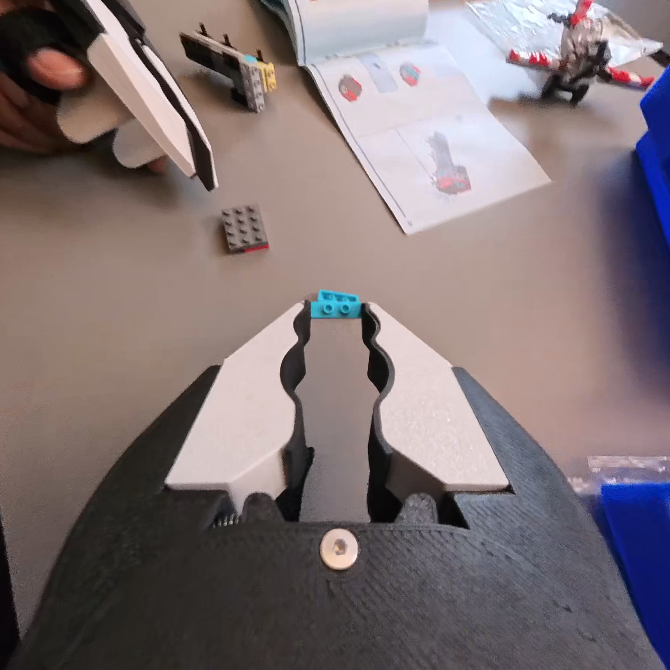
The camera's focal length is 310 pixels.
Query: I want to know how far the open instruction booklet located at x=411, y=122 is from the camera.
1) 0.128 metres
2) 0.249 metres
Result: 2
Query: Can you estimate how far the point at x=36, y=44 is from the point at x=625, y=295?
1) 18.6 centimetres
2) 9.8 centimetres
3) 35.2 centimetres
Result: 3
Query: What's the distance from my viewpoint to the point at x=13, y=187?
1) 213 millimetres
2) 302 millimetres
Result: 1
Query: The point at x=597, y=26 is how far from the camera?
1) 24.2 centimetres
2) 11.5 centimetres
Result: 1
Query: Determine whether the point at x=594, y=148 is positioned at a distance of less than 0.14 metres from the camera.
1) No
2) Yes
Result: 1
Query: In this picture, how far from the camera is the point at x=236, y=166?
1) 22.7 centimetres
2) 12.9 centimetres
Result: 1
